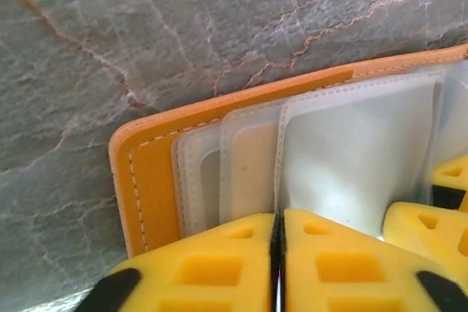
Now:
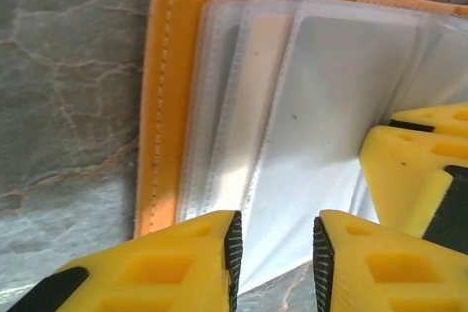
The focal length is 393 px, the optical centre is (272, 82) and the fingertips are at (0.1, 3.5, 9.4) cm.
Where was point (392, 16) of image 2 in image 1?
[399, 82]
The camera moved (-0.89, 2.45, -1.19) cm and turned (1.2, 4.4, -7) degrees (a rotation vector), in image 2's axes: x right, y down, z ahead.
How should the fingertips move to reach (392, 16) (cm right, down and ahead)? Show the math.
In image 1: (399, 82)
Lens distortion: small
Corrected for the turn = (399, 82) rotated by (-1.2, -4.4, 7) degrees = (365, 103)
Shift in y = 103 - 16 = 87 px
Pixels from centre = 103 - 82 = 21 px
Depth = (focal length × move down - pixels from centre × move ahead) / shift = (393 × 2.45 - 21 × (-1.19)) / 87 = (962.85 - (-24.99)) / 87 = 987.84 / 87 = 11.4 cm
Right of the camera = (x - centre x) × depth / focal length = (392 - 272) × 11.4 / 393 = 3.5 cm
Down from the camera = (y - centre y) × depth / focal length = (16 - 82) × 11.4 / 393 = -1.9 cm
Offset = (right, down, depth) - fingertips = (3.5, -1.9, 11.4) - (0.1, 3.5, 9.4) = (3.4, -5.4, 2.0) cm
Between the fingers? no
